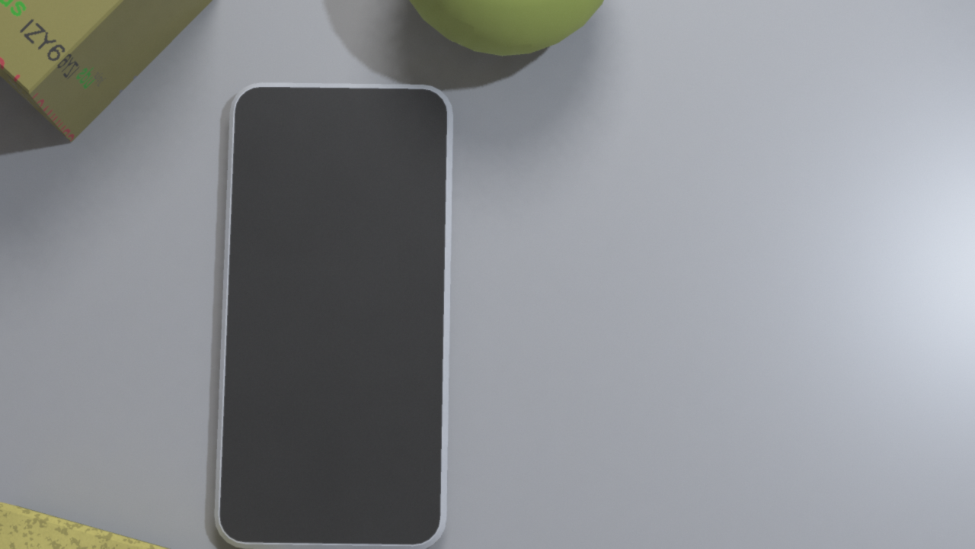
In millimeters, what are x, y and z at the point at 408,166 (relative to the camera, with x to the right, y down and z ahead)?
(-27, -37, 644)

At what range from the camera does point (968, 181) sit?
0.652 metres

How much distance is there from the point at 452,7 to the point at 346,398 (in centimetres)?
13.5

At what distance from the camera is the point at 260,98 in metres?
0.648

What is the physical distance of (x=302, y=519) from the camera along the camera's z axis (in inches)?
24.52

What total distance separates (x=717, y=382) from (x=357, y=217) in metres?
0.136

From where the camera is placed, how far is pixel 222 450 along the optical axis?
62.7 cm

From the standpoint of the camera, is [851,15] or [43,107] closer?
[43,107]

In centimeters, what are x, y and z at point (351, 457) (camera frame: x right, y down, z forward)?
(-4.6, 6.1, 62.7)

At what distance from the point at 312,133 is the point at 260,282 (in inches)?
2.16

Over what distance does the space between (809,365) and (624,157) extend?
0.316ft

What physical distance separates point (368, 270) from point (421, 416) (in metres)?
0.053

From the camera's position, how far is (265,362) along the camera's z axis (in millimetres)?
632

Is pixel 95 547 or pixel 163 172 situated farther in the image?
pixel 163 172

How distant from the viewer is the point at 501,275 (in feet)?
2.119

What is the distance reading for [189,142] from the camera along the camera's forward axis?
0.654 meters

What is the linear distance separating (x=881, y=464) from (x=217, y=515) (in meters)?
0.225

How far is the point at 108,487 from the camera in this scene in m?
0.633

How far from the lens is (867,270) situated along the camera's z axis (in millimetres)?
647

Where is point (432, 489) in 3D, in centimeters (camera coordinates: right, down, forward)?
(-1.8, 7.2, 62.5)
